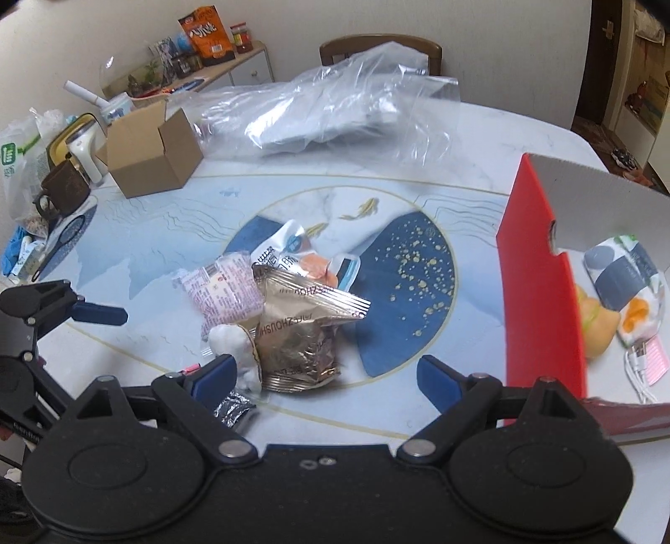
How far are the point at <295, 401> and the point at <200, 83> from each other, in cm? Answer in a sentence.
In the real scene, the point at <295, 401> and the point at <200, 83> are separated by 86.0 centimetres, point to point.

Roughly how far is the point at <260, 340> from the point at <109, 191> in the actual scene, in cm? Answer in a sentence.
Going straight from the point at <260, 340> to the point at <109, 191> covers 51.9 centimetres.

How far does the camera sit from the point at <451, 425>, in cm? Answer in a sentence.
In this image, the depth of the point at <451, 425> is roughly 6.6 centimetres.

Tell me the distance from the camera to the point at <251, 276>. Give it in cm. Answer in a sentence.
The camera sees the point at <251, 276> at a depth of 25.7 centimetres.

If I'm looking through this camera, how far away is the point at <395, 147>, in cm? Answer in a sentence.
From where the picture was taken, the point at <395, 147> is about 36.1 centimetres away.

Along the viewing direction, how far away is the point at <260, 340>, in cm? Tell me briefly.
The point at <260, 340> is at a depth of 22.6 centimetres.

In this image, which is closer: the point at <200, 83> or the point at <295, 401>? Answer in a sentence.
Of the point at <200, 83> and the point at <295, 401>, the camera is closer to the point at <295, 401>.

